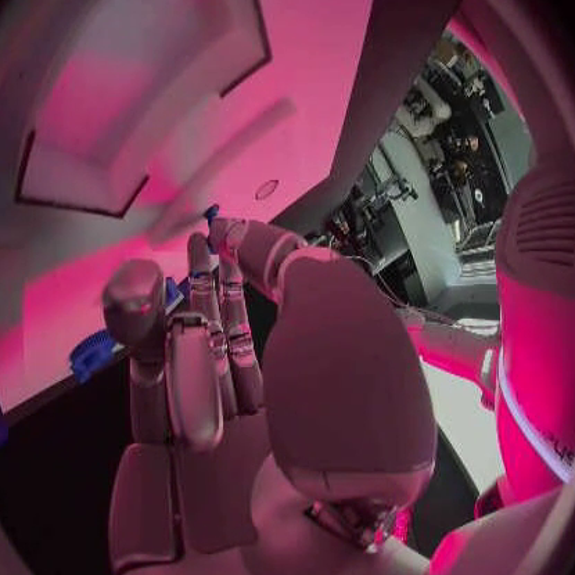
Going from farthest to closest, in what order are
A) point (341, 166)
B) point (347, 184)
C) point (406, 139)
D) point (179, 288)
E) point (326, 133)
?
point (406, 139) > point (347, 184) > point (341, 166) > point (179, 288) > point (326, 133)

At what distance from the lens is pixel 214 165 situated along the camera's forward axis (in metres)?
0.087

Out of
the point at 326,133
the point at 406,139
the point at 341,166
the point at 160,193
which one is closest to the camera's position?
the point at 160,193

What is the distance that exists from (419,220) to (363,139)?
294.2cm

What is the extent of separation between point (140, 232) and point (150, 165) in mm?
57

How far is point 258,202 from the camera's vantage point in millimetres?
167

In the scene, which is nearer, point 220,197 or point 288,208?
point 220,197

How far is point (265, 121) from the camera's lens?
3.37 inches

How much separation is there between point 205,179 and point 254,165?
0.035 meters

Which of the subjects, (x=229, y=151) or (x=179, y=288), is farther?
(x=179, y=288)

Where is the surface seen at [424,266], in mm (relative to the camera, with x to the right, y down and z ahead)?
(2187, -293, 2554)

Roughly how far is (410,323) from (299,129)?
471 mm

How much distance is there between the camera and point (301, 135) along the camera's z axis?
119 millimetres

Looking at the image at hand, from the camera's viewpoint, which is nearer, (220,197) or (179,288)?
(220,197)

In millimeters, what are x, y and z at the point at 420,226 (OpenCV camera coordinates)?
(1998, -750, 2387)

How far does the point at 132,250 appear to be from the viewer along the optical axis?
9.0 centimetres

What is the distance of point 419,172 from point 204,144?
3.092m

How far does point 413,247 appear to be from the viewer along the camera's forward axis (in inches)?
98.82

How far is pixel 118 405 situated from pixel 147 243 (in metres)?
0.351

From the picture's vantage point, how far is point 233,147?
0.086 m

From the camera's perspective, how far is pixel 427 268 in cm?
254.7

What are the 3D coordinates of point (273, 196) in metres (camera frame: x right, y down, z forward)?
(-0.013, -0.073, 0.179)

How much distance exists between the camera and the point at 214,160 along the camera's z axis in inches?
3.34
